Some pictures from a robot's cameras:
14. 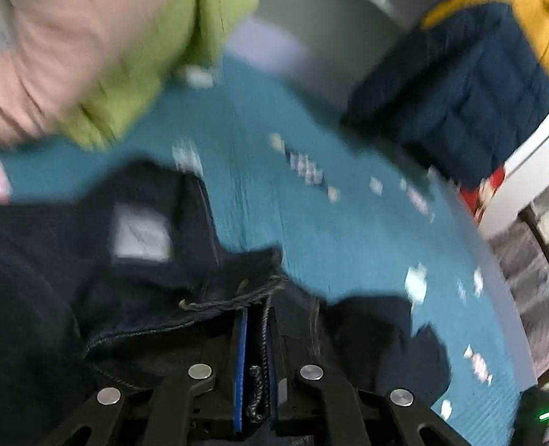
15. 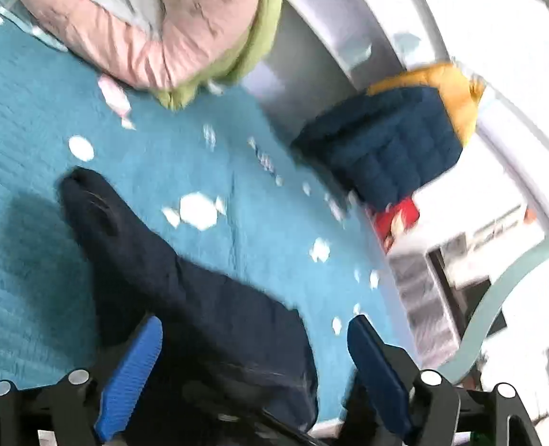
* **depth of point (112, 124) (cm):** 41
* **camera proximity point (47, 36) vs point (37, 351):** point (37, 351)
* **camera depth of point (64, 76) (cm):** 34
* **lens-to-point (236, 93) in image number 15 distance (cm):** 103
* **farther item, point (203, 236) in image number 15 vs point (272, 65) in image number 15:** point (272, 65) in image number 15
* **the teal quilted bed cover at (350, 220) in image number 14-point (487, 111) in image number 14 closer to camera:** teal quilted bed cover at (350, 220) in image number 14
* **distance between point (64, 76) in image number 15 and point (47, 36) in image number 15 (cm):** 12
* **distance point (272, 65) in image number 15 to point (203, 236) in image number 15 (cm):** 91
